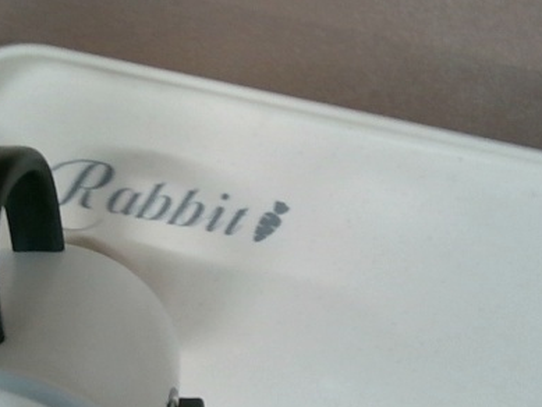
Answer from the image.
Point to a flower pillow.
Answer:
not in the image
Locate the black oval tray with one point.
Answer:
not in the image
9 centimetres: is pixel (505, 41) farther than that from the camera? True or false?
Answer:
true
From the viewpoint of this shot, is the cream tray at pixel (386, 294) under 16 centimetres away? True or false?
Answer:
false
